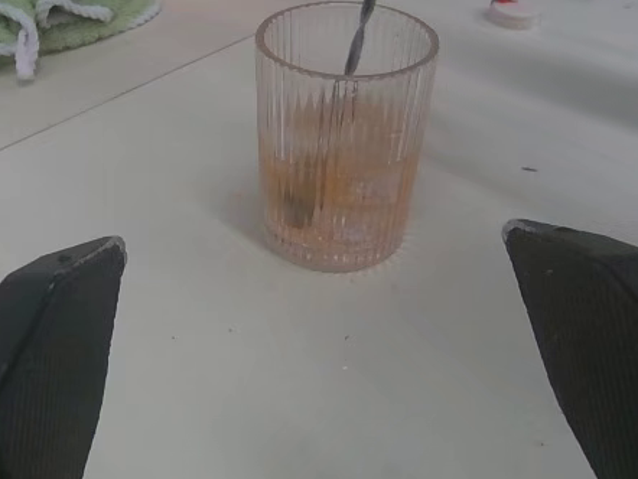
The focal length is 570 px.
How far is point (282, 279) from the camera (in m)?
0.242
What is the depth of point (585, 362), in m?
0.078
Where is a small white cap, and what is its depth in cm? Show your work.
Location: (513, 15)
Endpoints: (489, 6), (536, 22)
Span in the image = sqrt((536 - 489)^2 + (22 - 6)^2) = 50 px
Actual span: about 3.7 cm
Distance from the camera = focal length * actual span / span in the image = 570 * 3.7 / 50 = 42.2 cm
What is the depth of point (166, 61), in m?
0.406
